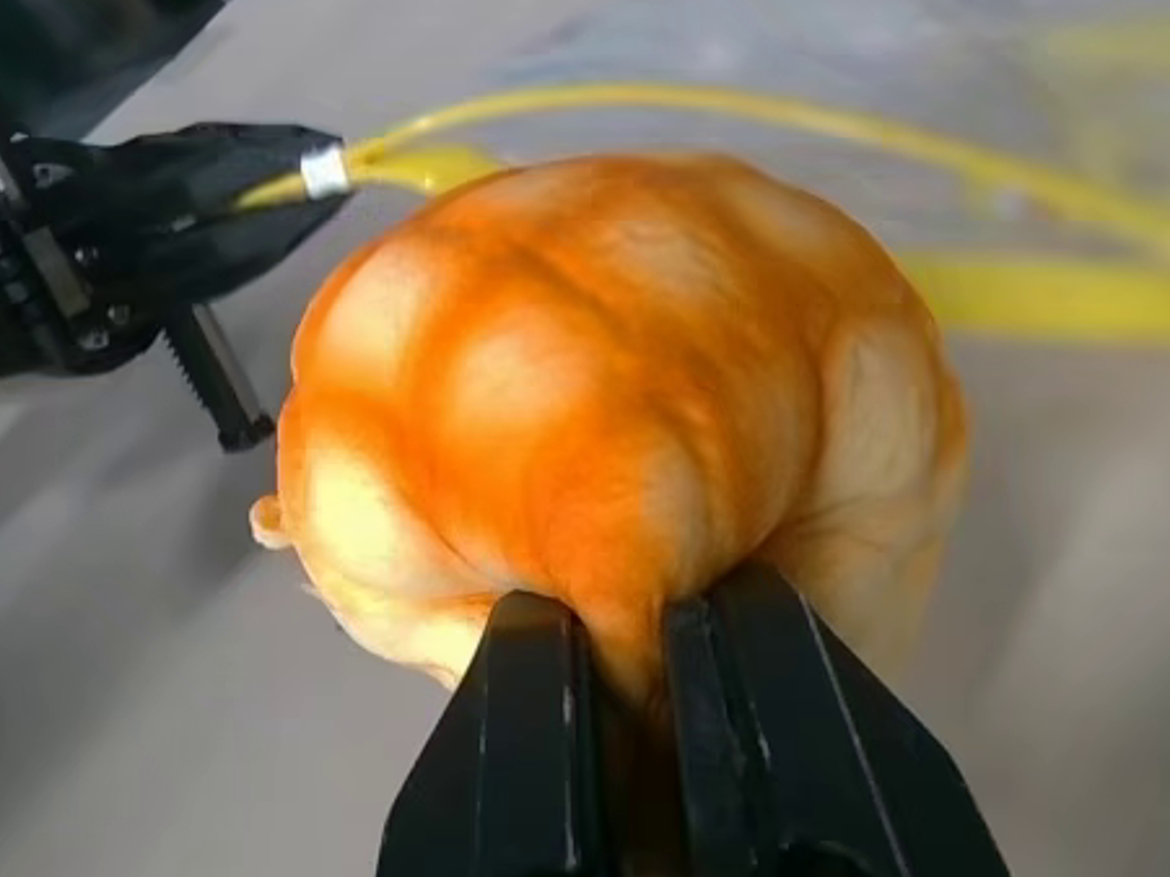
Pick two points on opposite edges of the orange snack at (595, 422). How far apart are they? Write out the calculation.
Physical span: about 7.0 cm
Endpoints: (284, 405), (968, 443)
Span in pixels = sqrt((968 - 284)^2 + (443 - 405)^2) = 685 px
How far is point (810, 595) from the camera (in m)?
0.093
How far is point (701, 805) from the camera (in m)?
0.064
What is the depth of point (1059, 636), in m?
0.154
